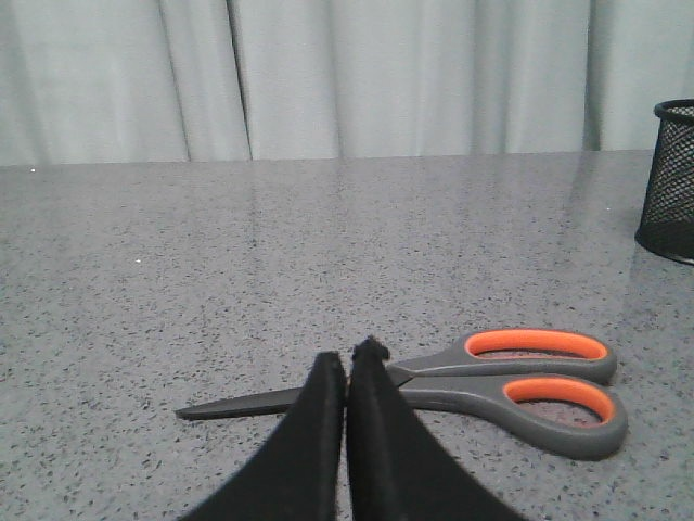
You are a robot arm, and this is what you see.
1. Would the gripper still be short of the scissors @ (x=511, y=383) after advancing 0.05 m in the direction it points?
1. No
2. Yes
2
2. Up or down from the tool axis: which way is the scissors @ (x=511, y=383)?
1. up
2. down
2
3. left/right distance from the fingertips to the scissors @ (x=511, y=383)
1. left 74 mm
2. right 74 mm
2
